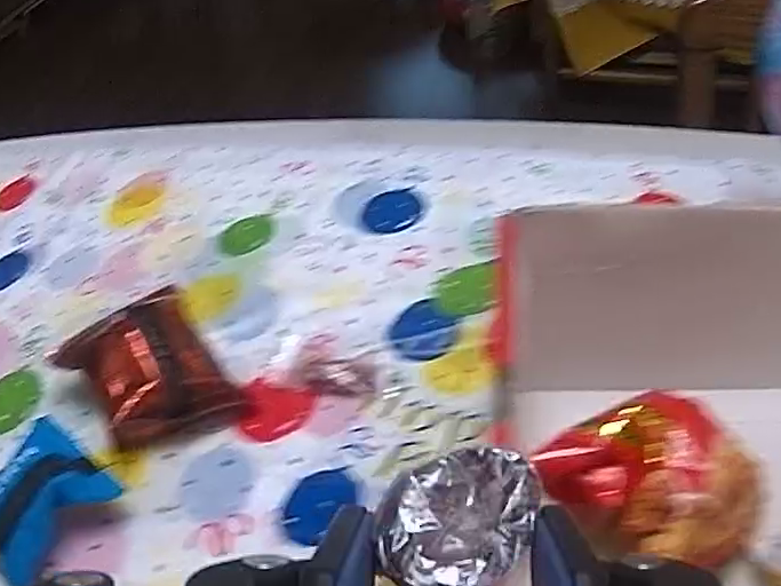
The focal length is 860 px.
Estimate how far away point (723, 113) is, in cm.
205.0
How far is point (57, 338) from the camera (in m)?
0.49
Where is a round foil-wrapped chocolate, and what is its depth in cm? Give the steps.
Position in the image: (459, 514)
Opposite edges: (388, 488), (520, 554)
Span in the image = √((520 − 388)² + (554 − 488)²) = 148 px
Physical span ≈ 2.5 cm
Distance from the camera = focal length × physical span / span in the image = 860 × 2.5 / 148 = 14.5 cm
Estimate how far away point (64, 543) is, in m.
0.38
